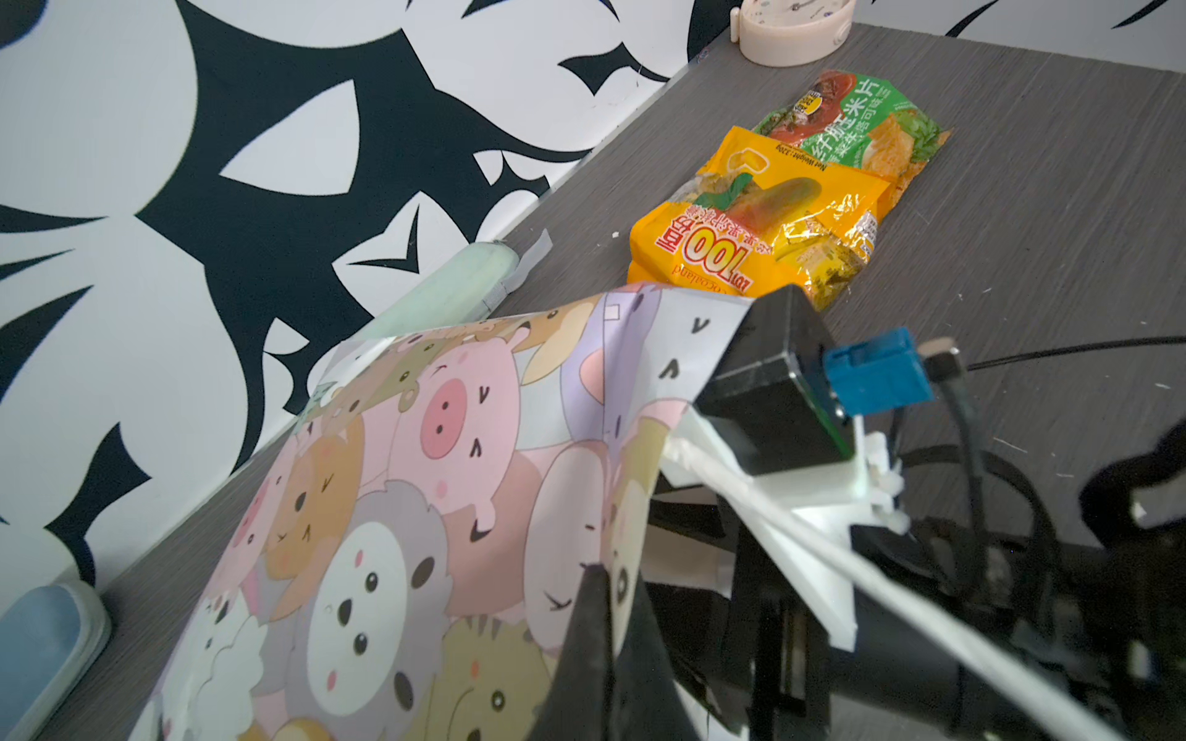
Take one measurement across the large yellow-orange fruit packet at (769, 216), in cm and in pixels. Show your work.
Real size ≈ 15.0 cm
Edge pixels: (666, 201), (876, 232)
Size in the image = √((876 − 666)² + (232 − 201)²) = 212 px
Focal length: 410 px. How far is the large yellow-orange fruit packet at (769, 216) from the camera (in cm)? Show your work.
Distance from the camera = focal length × real size / size in the image = 410 × 15.0 / 212 = 29.0 cm
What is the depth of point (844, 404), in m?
0.104
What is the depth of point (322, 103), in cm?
32.6
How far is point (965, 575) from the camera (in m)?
0.118
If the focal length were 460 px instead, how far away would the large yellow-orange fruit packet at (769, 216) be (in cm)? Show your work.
Distance from the camera = focal length × real size / size in the image = 460 × 15.0 / 212 = 32.5 cm
